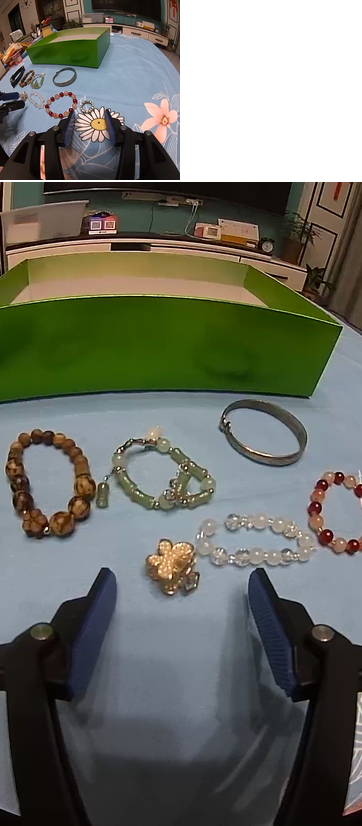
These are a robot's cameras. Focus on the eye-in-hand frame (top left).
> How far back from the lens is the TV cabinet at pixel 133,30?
Roughly 128.3 centimeters.
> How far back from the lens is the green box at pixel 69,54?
Roughly 19.6 centimeters.
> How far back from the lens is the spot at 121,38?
Roughly 36.9 centimeters.
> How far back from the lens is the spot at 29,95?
Roughly 16.8 centimeters.
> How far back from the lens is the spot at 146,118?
Roughly 11.2 centimeters.
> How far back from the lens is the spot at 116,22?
Roughly 143.3 centimeters.
